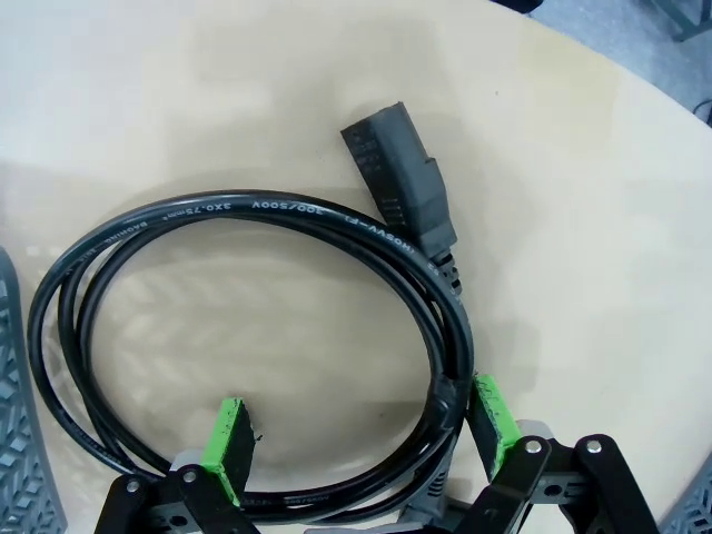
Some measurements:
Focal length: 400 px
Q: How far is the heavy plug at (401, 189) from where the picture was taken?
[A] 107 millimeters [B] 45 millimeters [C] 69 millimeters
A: [A] 107 millimeters
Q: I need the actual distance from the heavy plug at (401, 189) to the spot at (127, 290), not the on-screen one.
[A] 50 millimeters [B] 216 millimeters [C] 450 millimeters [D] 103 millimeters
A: [D] 103 millimeters
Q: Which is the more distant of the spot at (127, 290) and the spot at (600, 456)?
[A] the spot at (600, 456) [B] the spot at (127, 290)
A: [B] the spot at (127, 290)
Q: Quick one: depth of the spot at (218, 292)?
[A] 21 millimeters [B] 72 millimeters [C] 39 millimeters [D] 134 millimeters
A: [D] 134 millimeters
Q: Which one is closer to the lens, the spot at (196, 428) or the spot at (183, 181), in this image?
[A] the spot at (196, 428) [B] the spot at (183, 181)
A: [B] the spot at (183, 181)
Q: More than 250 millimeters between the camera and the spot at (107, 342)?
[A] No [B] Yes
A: [A] No
